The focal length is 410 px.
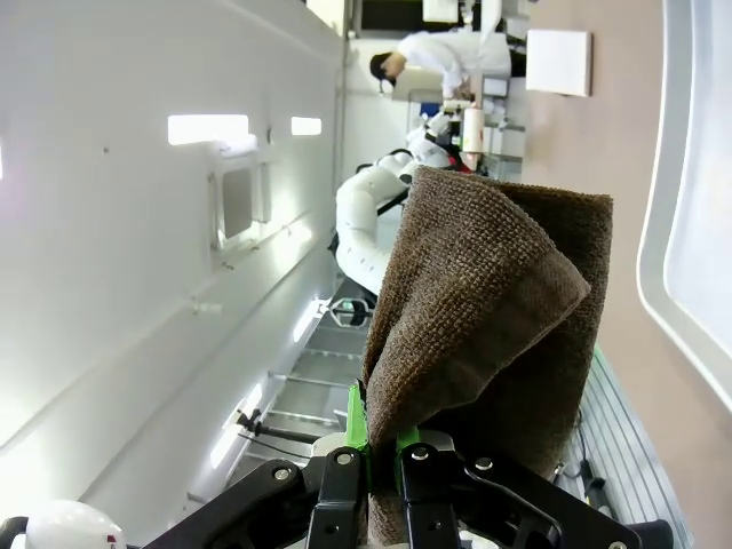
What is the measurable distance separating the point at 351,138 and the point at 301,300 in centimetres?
231.1

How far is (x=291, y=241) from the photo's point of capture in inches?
168.63

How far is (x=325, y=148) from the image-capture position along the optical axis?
497.5 centimetres

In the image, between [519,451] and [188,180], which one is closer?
[519,451]

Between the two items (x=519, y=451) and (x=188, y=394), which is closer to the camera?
(x=519, y=451)

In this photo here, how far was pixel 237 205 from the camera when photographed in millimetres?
3158

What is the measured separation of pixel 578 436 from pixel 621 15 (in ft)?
1.872

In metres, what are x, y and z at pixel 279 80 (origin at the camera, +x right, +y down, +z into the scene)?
(-0.814, -1.903, 3.565)

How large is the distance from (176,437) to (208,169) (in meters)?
1.854

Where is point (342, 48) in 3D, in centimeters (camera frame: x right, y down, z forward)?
(-32.2, -319.1, 508.1)

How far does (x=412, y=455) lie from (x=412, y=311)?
0.129 feet

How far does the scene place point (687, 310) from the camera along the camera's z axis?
0.945 ft

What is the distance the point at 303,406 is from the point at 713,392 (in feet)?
13.252

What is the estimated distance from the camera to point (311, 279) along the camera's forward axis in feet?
16.587

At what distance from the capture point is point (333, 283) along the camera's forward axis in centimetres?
591.8

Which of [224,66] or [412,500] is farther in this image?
[224,66]

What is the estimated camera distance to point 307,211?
15.121 ft

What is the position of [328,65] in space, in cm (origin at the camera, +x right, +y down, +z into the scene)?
(-46.6, -270.9, 472.7)

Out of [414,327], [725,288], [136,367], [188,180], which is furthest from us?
[188,180]

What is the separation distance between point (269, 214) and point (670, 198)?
3.658 meters

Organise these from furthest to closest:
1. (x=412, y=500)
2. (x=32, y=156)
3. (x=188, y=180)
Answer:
(x=188, y=180)
(x=32, y=156)
(x=412, y=500)

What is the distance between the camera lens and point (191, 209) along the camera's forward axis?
8.418 ft

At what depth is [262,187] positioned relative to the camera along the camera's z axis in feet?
11.609
